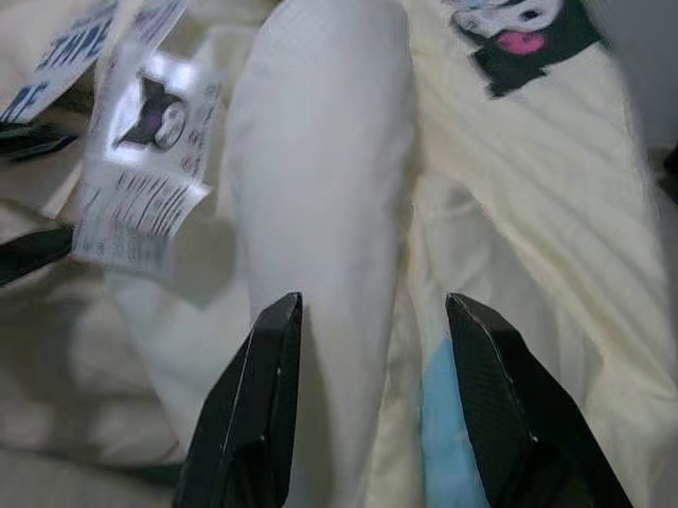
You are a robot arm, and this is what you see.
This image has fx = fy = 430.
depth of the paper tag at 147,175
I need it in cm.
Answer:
Maybe 19.7 centimetres.
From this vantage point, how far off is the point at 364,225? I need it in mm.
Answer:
The point at 364,225 sits about 134 millimetres away.
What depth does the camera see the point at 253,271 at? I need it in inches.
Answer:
Somewhere near 5.7 inches.
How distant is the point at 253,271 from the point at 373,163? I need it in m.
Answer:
approx 0.055 metres
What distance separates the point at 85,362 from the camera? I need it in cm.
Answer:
It's 29.7 centimetres away.
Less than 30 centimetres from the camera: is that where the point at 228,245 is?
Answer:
yes
